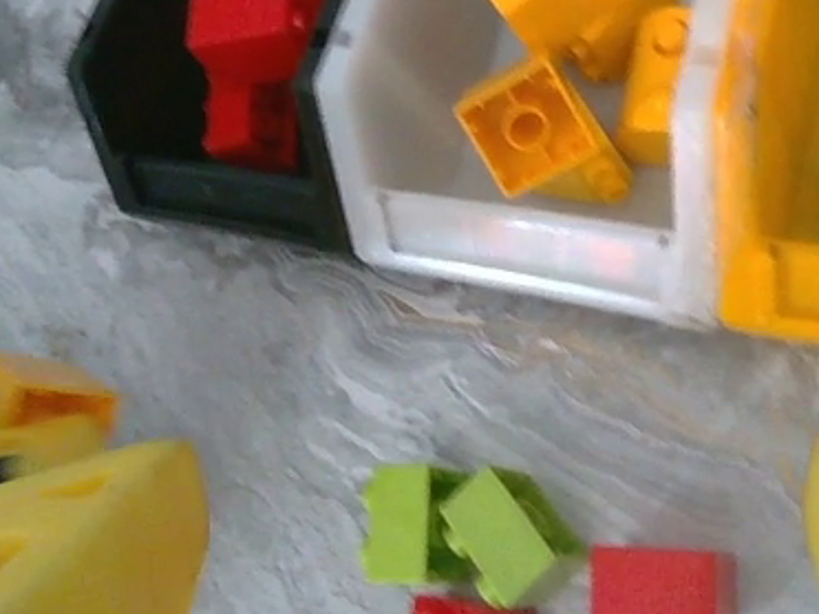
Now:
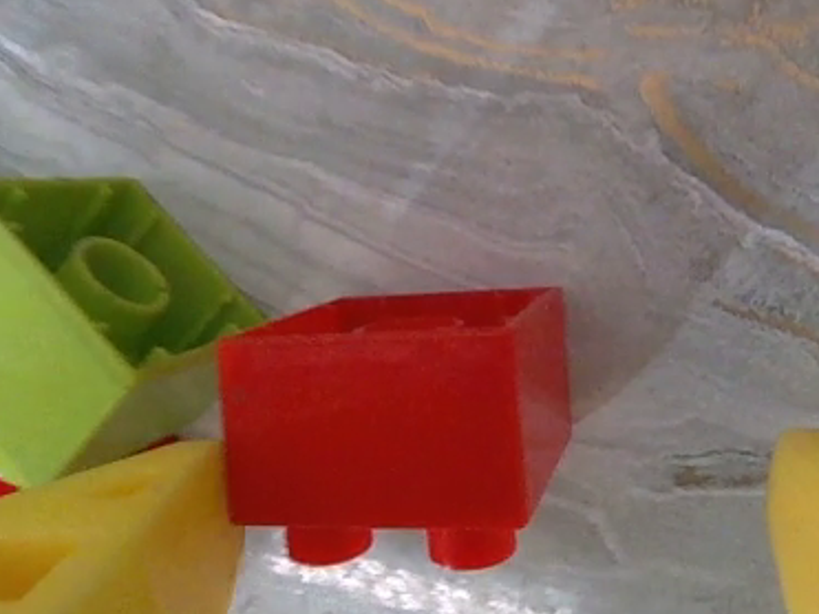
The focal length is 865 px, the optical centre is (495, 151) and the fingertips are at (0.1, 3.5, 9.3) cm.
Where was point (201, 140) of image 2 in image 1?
[563, 459]
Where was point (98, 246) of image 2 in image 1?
[523, 503]
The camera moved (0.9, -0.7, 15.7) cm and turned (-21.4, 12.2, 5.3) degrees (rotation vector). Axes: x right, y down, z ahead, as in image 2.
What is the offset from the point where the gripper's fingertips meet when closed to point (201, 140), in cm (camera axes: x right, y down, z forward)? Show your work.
In image 1: (563, 459)
Lens distortion: small
Without the rotation = (563, 459) rotated by (21.4, -12.2, -5.3) degrees = (390, 125)
Disparity in x = 390 - 201 = 189 px
Pixels from centre = 390 - 495 = -105 px
Depth = (focal length * move right - pixels from centre * move ahead) / disparity = (865 * 0.9 - (-105) * 15.7) / 189 = (778.5 - (-1648.5)) / 189 = 2427 / 189 = 12.8 cm
Right of the camera = (x - centre x) * depth / focal length = (201 - 495) * 12.8 / 865 = -4.4 cm
Down from the camera = (y - centre y) * depth / focal length = (140 - 151) * 12.8 / 865 = -0.2 cm
From the fingertips = (right, down, depth) - fingertips = (-4.4, -0.2, 12.8) - (0.1, 3.5, 9.3) = (-4.5, -3.7, 3.5) cm
Between the fingers? no
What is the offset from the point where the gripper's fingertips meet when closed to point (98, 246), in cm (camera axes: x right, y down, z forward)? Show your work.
In image 1: (523, 503)
Lens distortion: small
Without the rotation = (523, 503) rotated by (21.4, -12.2, -5.3) degrees = (356, 168)
Disparity in x = 356 - 98 = 258 px
Pixels from centre = 356 - 495 = -139 px
Depth = (focal length * move right - pixels from centre * move ahead) / disparity = (865 * 0.9 - (-139) * 15.7) / 258 = (778.5 - (-2182.3)) / 258 = 2960.8 / 258 = 11.5 cm
Right of the camera = (x - centre x) * depth / focal length = (98 - 495) * 11.5 / 865 = -5.3 cm
Down from the camera = (y - centre y) * depth / focal length = (246 - 151) * 11.5 / 865 = 1.3 cm
From the fingertips = (right, down, depth) - fingertips = (-5.3, 1.3, 11.5) - (0.1, 3.5, 9.3) = (-5.4, -2.2, 2.2) cm
Between the fingers? no
